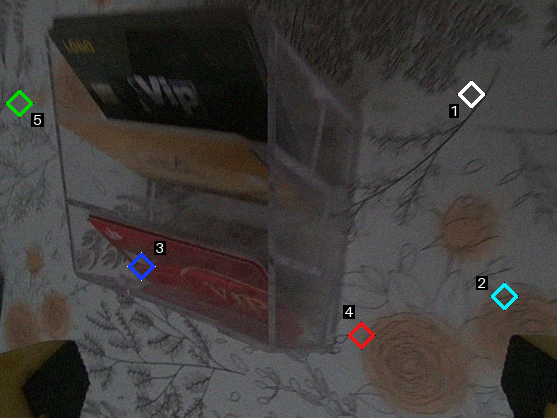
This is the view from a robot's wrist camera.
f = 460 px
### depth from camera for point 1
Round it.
6 inches

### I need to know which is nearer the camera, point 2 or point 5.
point 2

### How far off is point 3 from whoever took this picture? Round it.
8 inches

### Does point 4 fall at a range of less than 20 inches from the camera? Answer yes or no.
yes

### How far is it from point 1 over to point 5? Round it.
11 inches

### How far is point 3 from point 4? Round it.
4 inches

